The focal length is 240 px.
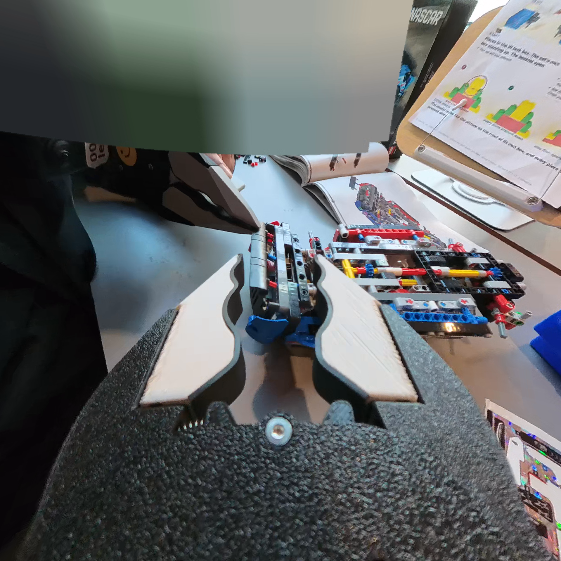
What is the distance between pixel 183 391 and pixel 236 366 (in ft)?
0.051

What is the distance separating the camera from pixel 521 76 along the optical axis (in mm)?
364

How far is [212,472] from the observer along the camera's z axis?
45 millimetres

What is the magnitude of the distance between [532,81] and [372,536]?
23.46 inches

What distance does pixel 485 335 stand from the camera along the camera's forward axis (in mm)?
184

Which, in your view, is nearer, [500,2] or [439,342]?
[439,342]

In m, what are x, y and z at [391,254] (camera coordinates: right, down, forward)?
(0.118, -0.028, 0.248)

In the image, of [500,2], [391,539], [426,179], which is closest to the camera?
[391,539]

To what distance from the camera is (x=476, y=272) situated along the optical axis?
8.94 inches

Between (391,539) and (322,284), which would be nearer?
(391,539)

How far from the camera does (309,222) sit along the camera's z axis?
0.368m

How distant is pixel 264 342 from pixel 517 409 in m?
0.243

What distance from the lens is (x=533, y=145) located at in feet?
1.172

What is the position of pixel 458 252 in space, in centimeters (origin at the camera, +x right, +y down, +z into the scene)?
(18.6, -2.9, 24.7)

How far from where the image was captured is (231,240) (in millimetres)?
318

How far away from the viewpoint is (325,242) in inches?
13.42

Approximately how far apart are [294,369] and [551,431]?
232mm
